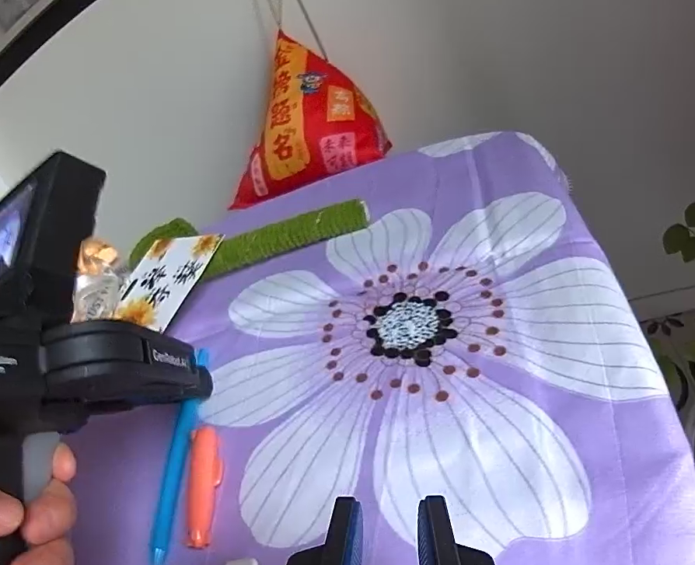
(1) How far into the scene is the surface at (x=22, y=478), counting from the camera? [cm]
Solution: The depth is 13.0 centimetres.
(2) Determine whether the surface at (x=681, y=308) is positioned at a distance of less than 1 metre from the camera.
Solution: yes
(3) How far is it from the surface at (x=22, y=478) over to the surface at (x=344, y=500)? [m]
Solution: It's about 0.118 metres.
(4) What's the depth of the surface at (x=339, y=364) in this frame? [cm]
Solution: 24.9 centimetres from the camera.
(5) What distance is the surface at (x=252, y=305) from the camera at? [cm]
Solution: It's 32.2 centimetres away.
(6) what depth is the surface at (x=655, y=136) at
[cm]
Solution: About 56.2 centimetres.
